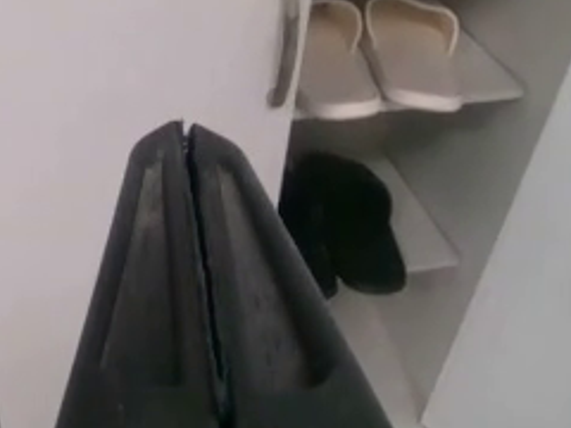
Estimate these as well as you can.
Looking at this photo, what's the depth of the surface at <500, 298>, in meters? 0.775 m.
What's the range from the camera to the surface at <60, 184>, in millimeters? 524 mm.
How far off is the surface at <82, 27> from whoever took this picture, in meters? 0.455 m.
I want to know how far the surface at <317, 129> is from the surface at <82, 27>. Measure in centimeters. 46.9 cm.
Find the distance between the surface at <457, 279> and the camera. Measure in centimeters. 82.6 cm.
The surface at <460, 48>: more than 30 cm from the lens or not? Yes.
